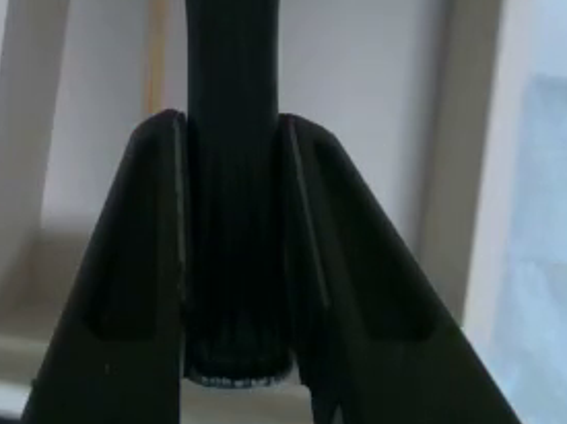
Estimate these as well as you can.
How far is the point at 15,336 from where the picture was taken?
Approx. 46.4 cm.
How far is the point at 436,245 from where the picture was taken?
Approx. 55.9 cm.
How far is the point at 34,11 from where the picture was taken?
Approx. 47.5 cm.
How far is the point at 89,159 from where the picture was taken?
Approx. 58.0 cm.
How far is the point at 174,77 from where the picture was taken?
Approx. 57.3 cm.
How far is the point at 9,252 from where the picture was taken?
Approx. 51.2 cm.
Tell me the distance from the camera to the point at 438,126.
Approx. 59.6 cm.
